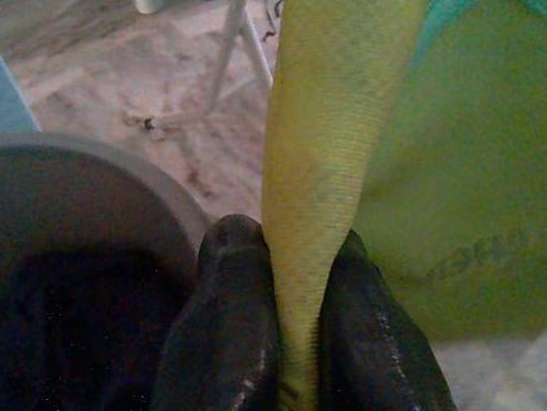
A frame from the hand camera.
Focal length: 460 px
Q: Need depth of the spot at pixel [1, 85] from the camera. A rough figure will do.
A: 37 centimeters
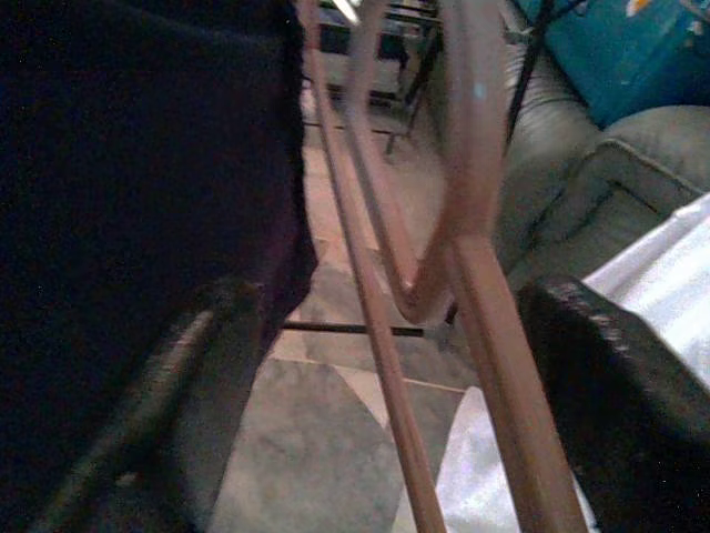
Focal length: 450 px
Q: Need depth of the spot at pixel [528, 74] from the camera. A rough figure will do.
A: 68 centimeters
